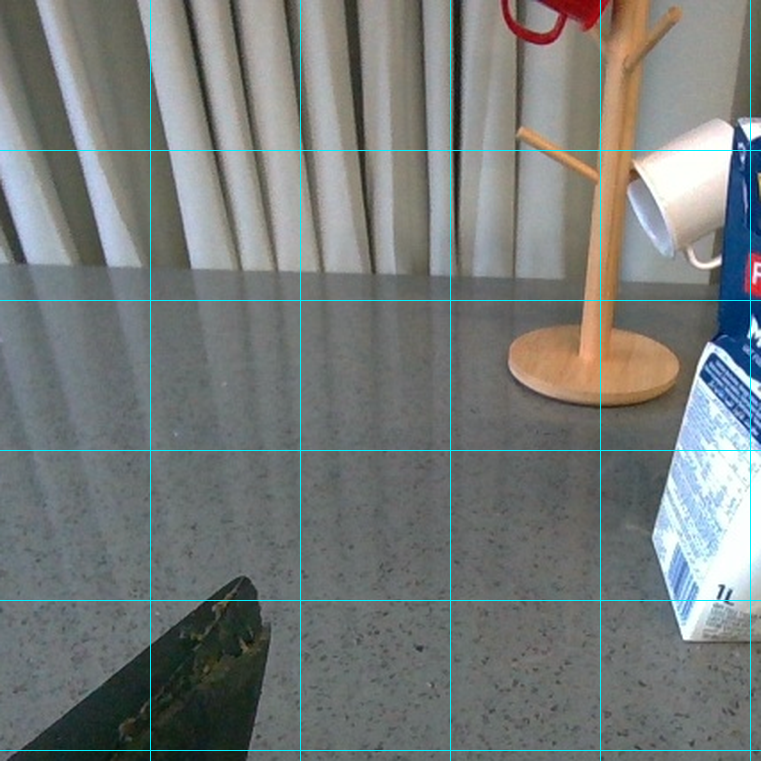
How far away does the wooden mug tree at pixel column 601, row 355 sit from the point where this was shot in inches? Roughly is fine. 21
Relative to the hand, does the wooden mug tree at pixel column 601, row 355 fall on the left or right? right
